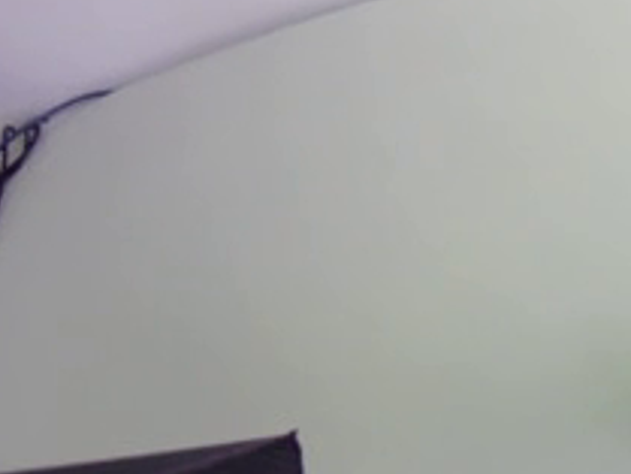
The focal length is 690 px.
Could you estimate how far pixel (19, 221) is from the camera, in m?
It's 0.686 metres away.
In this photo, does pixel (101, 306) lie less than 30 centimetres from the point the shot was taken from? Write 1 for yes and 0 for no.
0
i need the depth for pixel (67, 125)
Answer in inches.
Its depth is about 30.0 inches.
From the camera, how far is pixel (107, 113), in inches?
I'd estimate 29.2 inches.
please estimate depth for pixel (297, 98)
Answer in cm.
Roughly 63.2 centimetres.
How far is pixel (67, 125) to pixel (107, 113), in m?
Somewhere around 0.060 metres.
